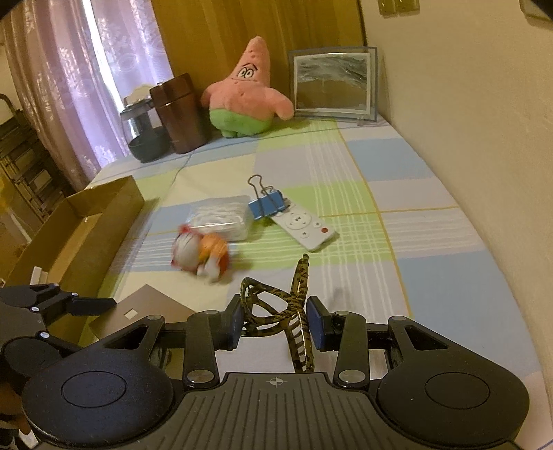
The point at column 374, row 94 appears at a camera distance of 0.450 m.
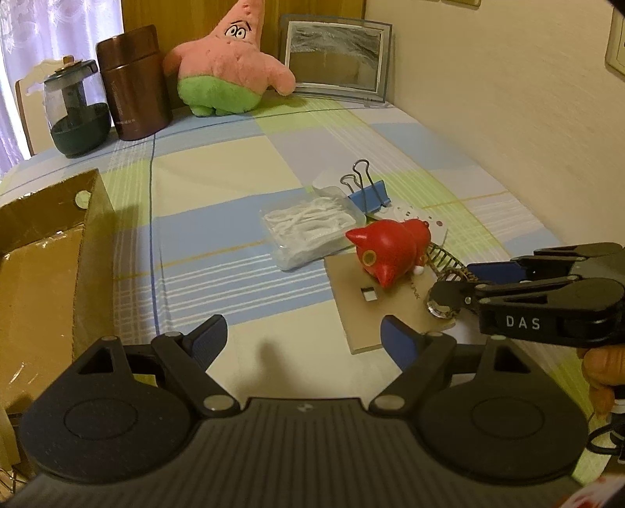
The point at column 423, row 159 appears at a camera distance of 0.383 m.
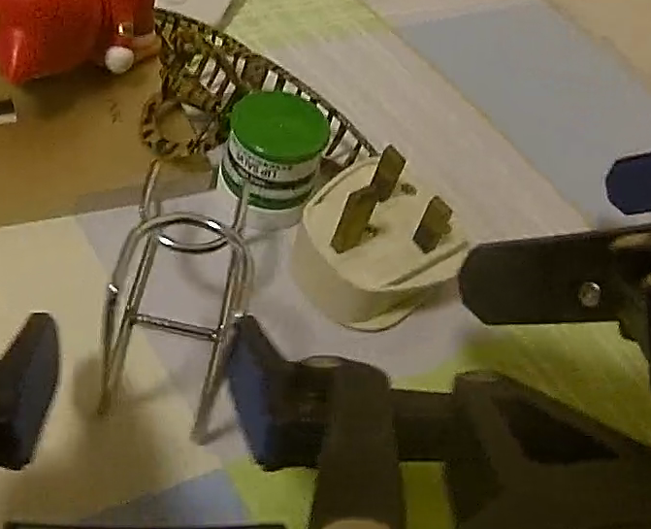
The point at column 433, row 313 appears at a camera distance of 0.226 m.
